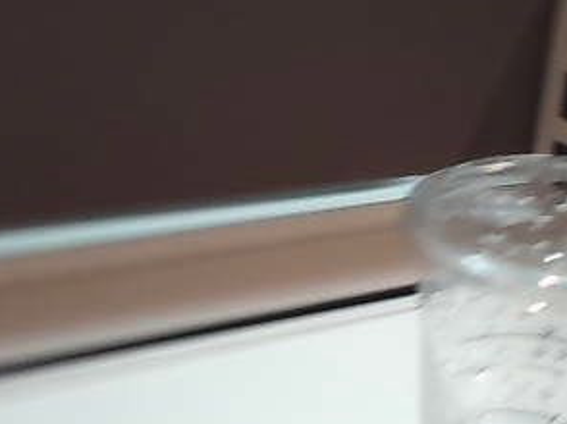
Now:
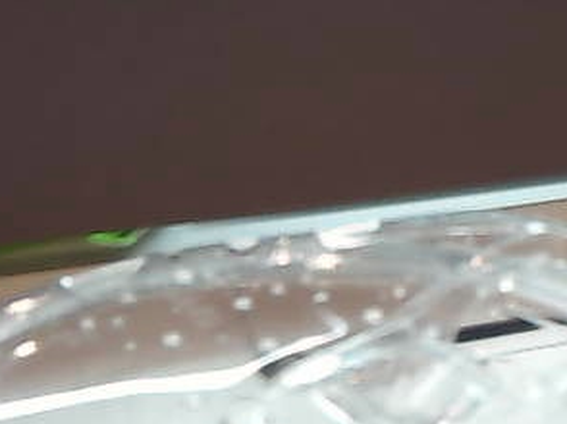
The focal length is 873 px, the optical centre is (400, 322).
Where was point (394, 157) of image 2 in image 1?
[51, 177]
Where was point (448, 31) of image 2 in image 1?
[95, 57]
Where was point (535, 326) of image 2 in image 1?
[173, 337]
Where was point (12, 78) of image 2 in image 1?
out of view
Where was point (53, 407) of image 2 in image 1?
out of view
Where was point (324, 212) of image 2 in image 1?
out of view
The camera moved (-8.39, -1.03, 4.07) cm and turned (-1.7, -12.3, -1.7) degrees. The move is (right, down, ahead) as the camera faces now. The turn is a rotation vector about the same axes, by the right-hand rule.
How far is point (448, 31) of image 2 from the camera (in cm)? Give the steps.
In image 1: (95, 57)
Lens distortion: small
Corrected for the turn = (95, 57) rotated by (1.7, 12.3, 1.7) degrees = (300, 36)
Disparity in x = 300 - 448 = -148 px
Pixels from centre = 300 - 400 = -100 px
Depth = (focal length * move right - pixels from centre * move ahead) / disparity = (873 * (-8.39) - (-100) * 4.07) / (-148) = (-7324.47 - (-407)) / (-148) = -6917.47 / (-148) = 46.7 cm
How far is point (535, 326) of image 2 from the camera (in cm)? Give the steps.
In image 1: (173, 337)
Lens distortion: small
Corrected for the turn = (173, 337) rotated by (1.7, 12.3, 1.7) degrees = (365, 307)
Disparity in x = 365 - 535 = -170 px
Pixels from centre = 365 - 400 = -35 px
Depth = (focal length * move right - pixels from centre * move ahead) / disparity = (873 * (-8.39) - (-35) * 4.07) / (-170) = (-7324.47 - (-142.45)) / (-170) = -7182.02 / (-170) = 42.2 cm
